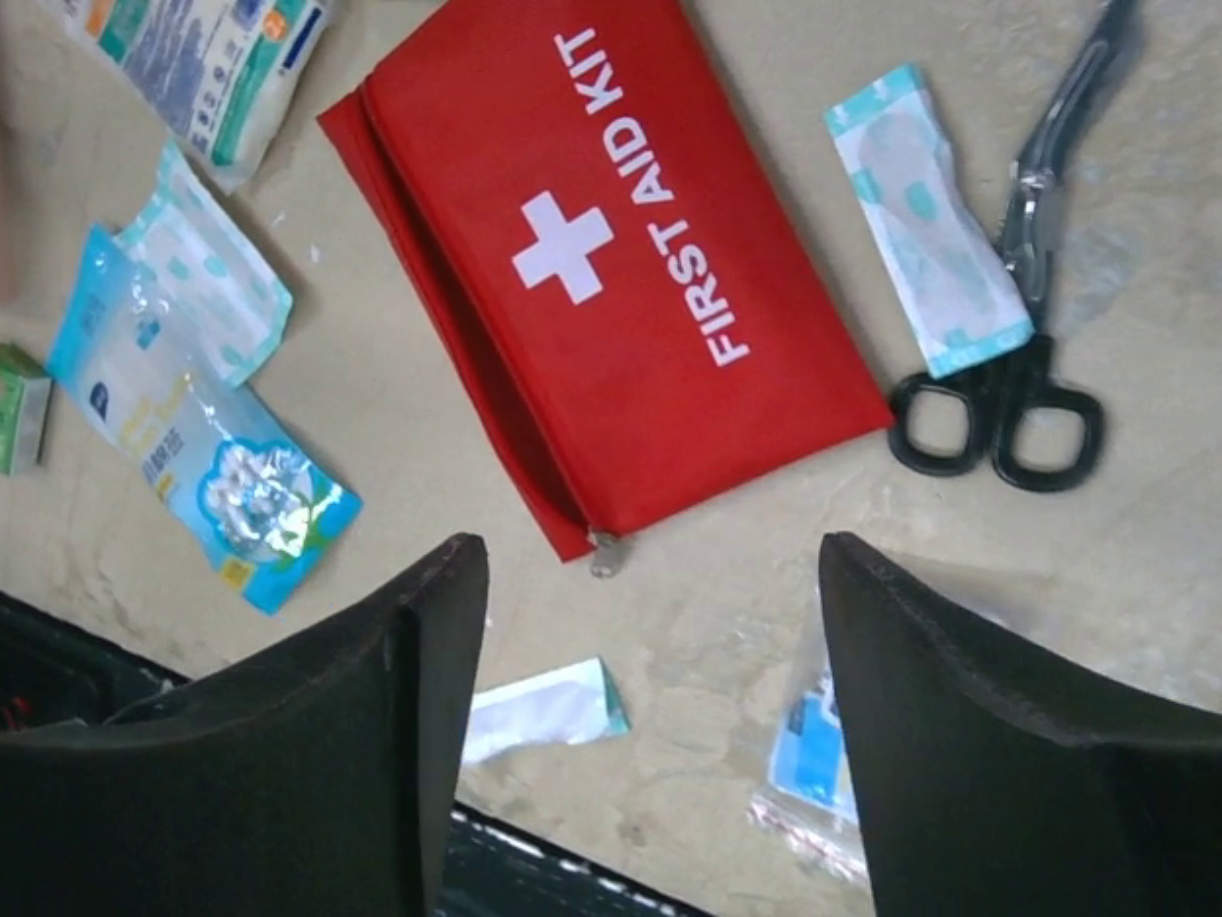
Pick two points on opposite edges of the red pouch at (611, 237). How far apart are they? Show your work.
True span ≈ 12.2 cm
Endpoints: (438, 327), (757, 163)
Apparent span = √((757 - 438)² + (327 - 163)²) = 359 px
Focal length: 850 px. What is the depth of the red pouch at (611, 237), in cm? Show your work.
Depth = focal length · true span / apparent span = 850 · 12.2 / 359 = 28.9 cm
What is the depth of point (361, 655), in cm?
9.0
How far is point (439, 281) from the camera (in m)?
0.295
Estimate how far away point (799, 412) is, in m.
0.269
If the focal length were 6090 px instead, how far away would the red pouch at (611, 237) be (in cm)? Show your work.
Depth = focal length · true span / apparent span = 6090 · 12.2 / 359 = 207.0 cm
